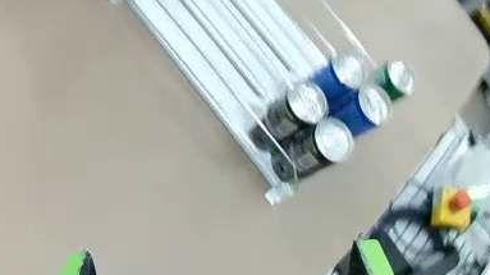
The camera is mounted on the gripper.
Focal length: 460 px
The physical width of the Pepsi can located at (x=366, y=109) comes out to 1.8 inches.
